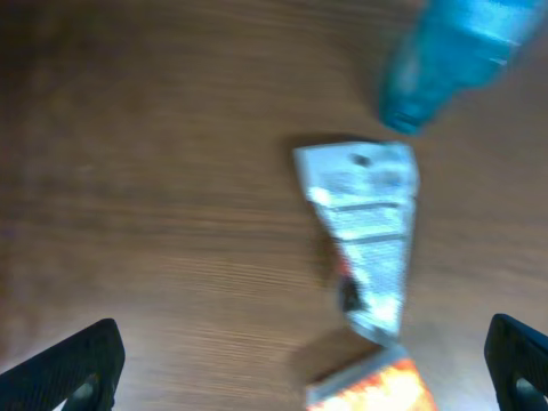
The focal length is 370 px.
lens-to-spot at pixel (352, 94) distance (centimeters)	26.4
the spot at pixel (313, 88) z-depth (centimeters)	26.7
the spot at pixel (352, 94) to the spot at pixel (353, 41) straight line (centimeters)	3.9
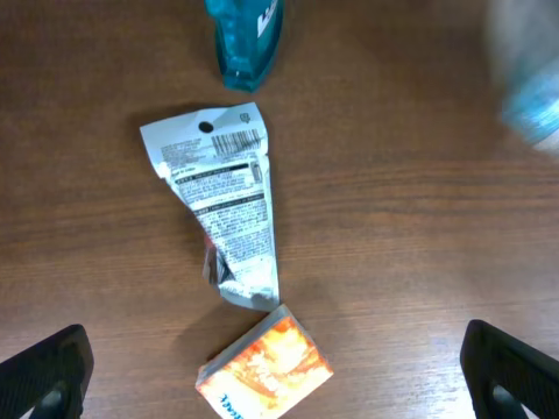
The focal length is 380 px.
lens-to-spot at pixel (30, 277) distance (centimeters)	25.3
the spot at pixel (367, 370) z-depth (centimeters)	27.0
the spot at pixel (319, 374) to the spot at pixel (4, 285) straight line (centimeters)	21.7
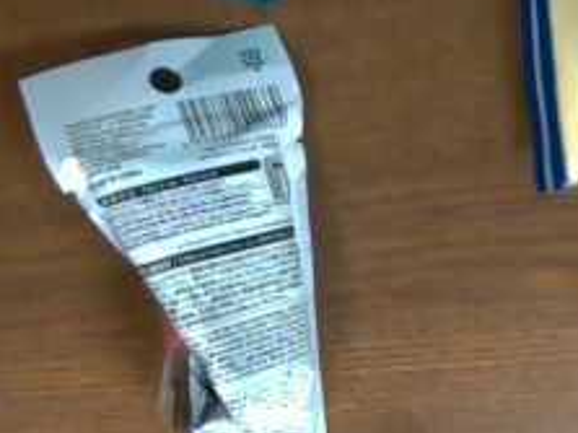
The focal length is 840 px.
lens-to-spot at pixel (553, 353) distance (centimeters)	26.5
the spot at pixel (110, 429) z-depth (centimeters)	26.1
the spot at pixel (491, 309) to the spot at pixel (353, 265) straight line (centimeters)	4.6
